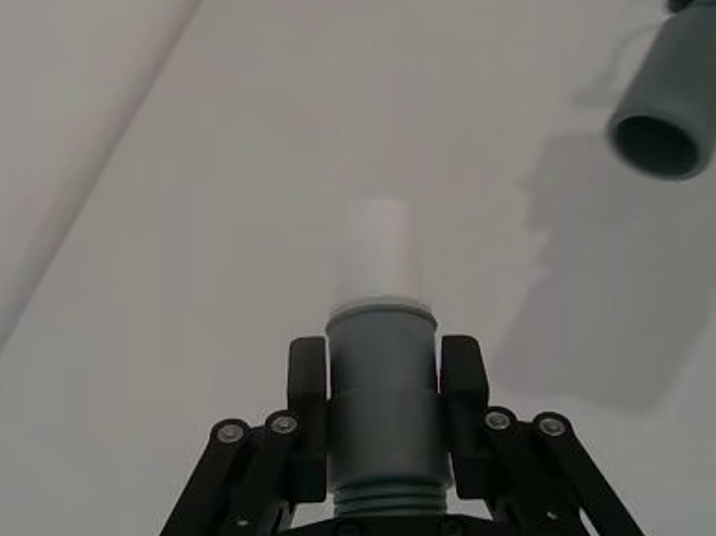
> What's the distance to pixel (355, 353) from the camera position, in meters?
0.153
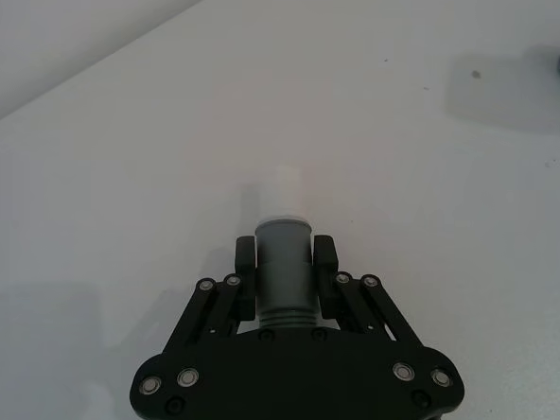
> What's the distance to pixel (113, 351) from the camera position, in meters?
0.167
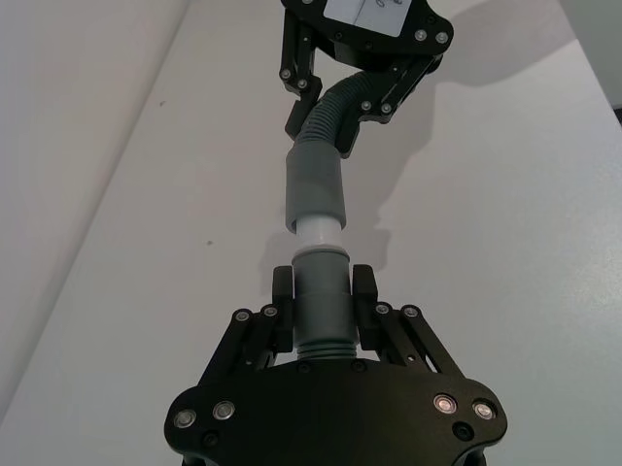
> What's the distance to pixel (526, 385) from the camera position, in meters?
0.225
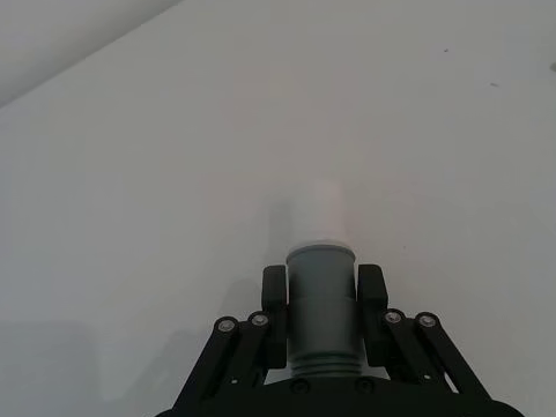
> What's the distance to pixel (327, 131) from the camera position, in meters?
0.213
